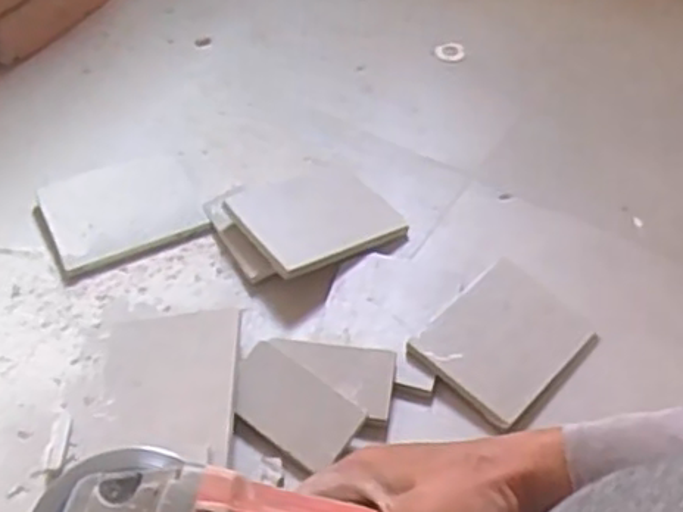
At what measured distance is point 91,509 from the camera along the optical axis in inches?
15.18

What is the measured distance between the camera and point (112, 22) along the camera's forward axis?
0.844 m

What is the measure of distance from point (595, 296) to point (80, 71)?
51.2 cm

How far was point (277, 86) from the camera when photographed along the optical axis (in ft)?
2.571

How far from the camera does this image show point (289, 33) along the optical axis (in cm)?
84.6

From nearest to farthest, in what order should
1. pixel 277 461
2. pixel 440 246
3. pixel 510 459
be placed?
pixel 510 459, pixel 277 461, pixel 440 246

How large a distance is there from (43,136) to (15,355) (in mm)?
226

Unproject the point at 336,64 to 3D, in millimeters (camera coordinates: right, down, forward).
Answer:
(-5, -184, 814)

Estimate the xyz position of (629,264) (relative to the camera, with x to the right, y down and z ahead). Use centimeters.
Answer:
(23.4, 0.7, 68.6)

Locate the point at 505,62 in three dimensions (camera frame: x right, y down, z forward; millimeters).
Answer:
(164, -193, 846)

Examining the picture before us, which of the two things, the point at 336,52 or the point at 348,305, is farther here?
the point at 336,52

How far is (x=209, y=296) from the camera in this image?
65.0cm

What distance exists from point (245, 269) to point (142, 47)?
0.976 feet

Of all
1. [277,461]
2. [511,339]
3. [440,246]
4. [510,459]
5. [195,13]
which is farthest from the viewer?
[195,13]

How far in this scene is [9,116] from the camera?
0.759 meters

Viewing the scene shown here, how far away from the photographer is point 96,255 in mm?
658

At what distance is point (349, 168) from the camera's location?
2.391 ft

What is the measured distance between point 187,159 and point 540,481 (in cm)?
46.5

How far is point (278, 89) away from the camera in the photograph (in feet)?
2.563

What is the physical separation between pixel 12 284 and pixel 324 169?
0.264 m

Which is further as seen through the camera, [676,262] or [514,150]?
[514,150]

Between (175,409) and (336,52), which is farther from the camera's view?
(336,52)

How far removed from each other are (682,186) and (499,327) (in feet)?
0.817
